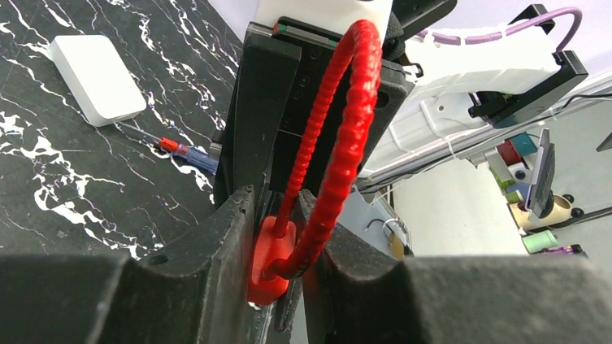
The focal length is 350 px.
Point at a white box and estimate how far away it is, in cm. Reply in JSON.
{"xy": [85, 57], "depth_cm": 39.3}
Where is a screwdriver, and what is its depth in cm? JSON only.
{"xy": [185, 152], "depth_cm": 46.8}
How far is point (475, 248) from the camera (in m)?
2.528
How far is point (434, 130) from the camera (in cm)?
47.8
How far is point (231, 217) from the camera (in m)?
0.104
